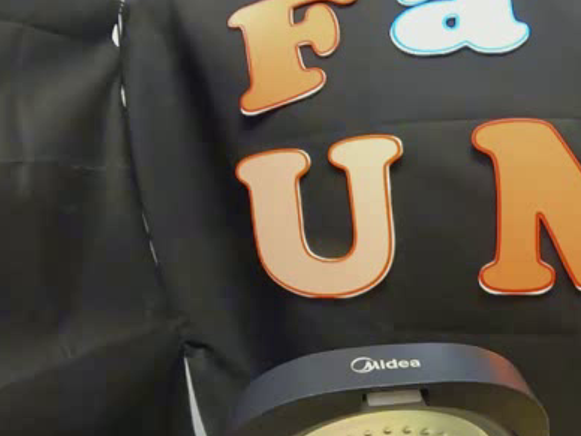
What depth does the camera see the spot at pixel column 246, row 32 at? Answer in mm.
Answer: 996 mm.
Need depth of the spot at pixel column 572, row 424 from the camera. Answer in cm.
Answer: 61.3 cm.
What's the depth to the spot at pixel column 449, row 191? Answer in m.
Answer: 0.754 m.
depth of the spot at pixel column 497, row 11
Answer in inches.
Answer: 28.9 in.
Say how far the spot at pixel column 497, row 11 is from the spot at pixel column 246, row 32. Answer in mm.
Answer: 514 mm.
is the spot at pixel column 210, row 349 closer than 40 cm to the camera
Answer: No.
